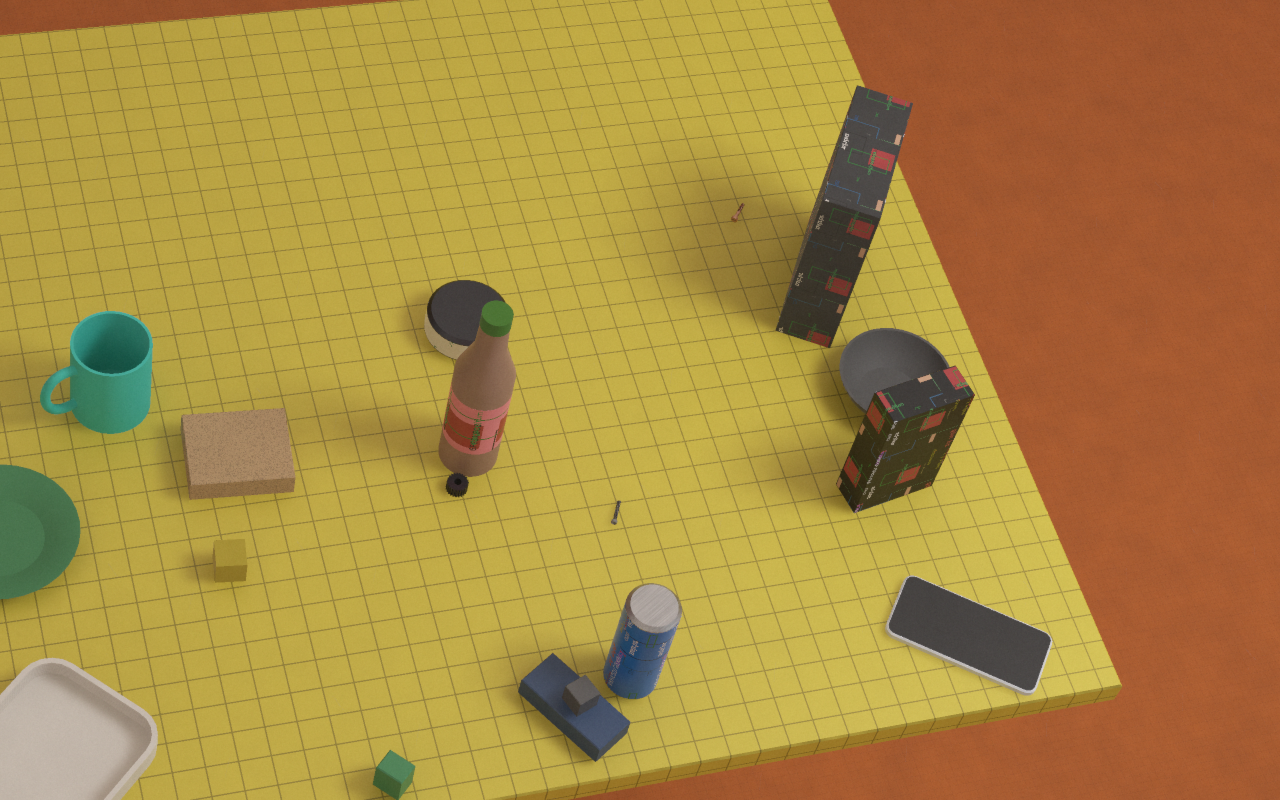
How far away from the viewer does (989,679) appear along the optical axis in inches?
101.74

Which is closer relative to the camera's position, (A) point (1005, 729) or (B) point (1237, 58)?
(A) point (1005, 729)

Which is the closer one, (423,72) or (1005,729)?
(423,72)

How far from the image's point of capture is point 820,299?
273.6 centimetres

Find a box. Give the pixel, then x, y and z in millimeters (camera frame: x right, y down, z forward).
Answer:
(844, 216), at (204, -183, 2630)

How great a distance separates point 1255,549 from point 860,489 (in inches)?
52.47

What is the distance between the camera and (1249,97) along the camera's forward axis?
4.332 metres

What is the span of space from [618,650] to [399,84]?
2.551 feet

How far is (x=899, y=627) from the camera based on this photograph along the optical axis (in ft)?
8.514

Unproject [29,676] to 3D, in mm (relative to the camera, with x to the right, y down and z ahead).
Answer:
(-556, 252, 2394)

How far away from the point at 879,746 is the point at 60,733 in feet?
4.620

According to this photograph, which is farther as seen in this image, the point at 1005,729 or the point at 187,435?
the point at 1005,729

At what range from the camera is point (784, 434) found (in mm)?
2718

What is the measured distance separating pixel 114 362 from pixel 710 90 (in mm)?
775

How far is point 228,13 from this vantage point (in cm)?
404.8

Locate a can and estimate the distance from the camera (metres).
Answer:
(642, 640), 2.412 metres

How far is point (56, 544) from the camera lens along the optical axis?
8.141ft

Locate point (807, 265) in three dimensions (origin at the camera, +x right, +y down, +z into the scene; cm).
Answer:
(17.2, -13.8, 270.1)

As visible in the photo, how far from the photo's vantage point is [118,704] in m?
2.393
